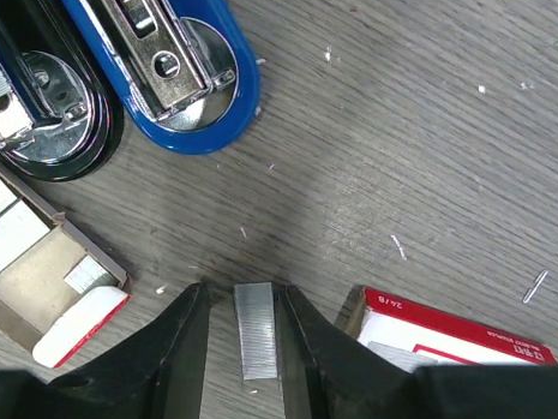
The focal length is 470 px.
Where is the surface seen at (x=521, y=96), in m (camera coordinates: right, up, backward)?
(0.069, 0.032, -0.139)

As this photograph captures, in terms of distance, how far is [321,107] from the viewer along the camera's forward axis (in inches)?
5.37

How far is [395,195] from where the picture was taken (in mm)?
145

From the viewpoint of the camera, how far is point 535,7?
0.437 ft

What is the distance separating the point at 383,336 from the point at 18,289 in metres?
0.115

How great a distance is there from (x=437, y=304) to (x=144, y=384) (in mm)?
114

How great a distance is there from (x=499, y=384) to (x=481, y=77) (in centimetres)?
12.2

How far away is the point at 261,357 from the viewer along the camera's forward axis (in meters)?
0.157

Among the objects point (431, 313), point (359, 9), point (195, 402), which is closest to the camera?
point (195, 402)

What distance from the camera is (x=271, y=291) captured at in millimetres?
151

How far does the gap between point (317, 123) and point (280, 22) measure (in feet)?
0.094

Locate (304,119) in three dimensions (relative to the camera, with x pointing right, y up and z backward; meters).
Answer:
(0.007, 0.025, -0.137)

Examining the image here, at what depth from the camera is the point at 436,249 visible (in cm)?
15.1

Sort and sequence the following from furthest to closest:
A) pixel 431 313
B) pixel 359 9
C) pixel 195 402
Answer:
pixel 431 313 → pixel 359 9 → pixel 195 402

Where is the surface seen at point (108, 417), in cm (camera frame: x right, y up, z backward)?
(-1.7, -2.0, -4.4)

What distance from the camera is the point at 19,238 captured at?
0.133 metres

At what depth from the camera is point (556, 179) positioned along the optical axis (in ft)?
0.482

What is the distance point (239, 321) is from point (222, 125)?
0.212ft

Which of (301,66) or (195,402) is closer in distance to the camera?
(195,402)

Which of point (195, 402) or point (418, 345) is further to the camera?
point (418, 345)

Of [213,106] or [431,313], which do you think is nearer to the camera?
[213,106]

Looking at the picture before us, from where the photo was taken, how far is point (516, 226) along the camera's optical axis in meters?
0.150

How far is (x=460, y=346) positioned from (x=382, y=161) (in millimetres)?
63
